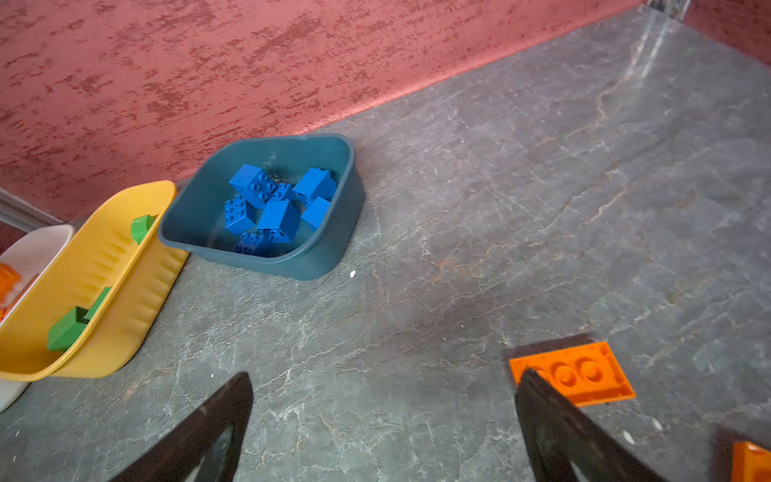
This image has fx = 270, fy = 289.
The orange lego at (582, 370) would linger in the frame longest under a pan in which direction, right or left? Answer: Right
Advising a photographer using on-camera flash on two matching objects: which risks being overexposed, the blue lego at (279, 219) or the orange lego at (582, 370)? Answer: The orange lego
If the image were cropped to keep only x < width / 2, would the orange lego at (582, 370) be cut out? Answer: Yes
